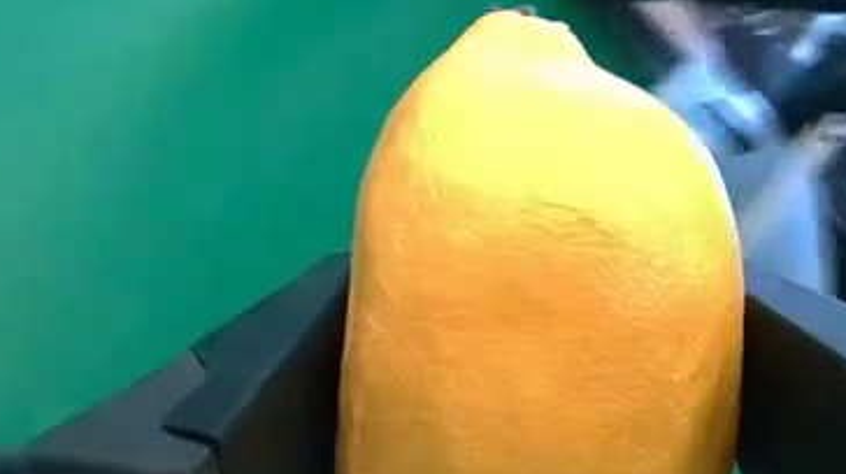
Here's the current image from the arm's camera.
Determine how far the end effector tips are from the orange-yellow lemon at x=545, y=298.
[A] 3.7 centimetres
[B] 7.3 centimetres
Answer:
A
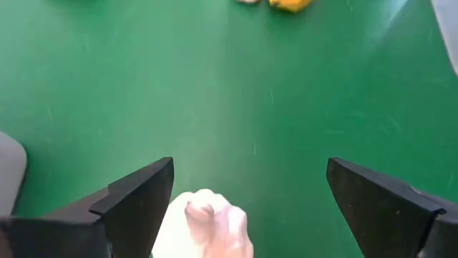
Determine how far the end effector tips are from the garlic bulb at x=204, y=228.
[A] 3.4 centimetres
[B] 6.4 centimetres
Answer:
A
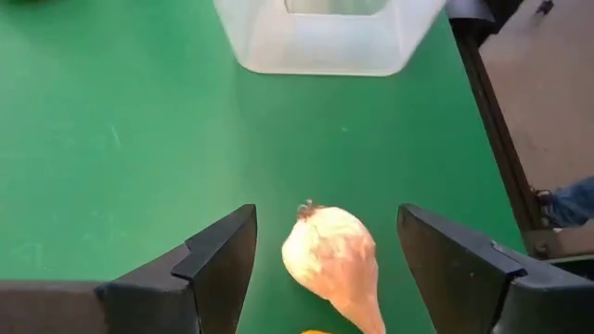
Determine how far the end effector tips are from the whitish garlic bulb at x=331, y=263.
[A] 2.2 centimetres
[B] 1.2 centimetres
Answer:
A
